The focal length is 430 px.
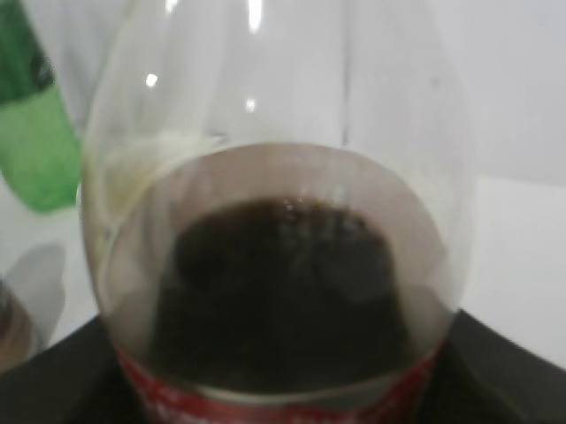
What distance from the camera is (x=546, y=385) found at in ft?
0.20

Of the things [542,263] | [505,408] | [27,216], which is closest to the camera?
[505,408]

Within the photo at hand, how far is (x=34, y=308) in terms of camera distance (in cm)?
32.2

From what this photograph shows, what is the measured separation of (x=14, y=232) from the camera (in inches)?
15.65

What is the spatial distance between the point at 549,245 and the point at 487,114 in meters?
0.12

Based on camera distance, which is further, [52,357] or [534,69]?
[534,69]

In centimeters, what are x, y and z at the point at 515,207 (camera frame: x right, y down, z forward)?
(18.5, 0.9, 35.2)

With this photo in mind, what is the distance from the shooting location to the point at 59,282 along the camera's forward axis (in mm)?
342

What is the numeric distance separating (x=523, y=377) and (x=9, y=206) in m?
0.48

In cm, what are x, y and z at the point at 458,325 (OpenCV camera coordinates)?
(3.3, 2.4, 8.2)

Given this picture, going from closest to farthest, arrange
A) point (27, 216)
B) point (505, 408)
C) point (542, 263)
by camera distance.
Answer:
point (505, 408) < point (542, 263) < point (27, 216)

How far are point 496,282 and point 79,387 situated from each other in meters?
0.29

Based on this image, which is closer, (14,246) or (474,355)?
(474,355)

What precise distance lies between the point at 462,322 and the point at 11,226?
0.43 m

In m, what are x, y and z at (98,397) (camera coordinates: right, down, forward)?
(-0.026, 0.028, 0.061)

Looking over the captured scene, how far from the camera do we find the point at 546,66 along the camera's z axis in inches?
13.33

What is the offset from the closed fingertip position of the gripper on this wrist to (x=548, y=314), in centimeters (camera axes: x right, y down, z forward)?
(15.9, 4.5, 14.1)

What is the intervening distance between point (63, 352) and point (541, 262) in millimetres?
310

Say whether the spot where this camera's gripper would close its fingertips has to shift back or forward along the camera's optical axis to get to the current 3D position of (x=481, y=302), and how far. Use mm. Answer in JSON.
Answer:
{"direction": "forward", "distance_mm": 159}

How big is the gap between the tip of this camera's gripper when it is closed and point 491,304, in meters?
0.21

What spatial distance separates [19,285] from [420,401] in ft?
1.17

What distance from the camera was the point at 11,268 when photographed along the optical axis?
1.187 feet

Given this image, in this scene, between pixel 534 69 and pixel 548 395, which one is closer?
pixel 548 395

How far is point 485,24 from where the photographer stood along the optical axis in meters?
0.33

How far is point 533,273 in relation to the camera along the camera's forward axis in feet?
0.96

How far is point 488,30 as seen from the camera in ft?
1.07

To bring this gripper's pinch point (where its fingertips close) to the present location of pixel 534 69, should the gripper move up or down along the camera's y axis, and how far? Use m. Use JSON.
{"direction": "up", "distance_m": 0.124}
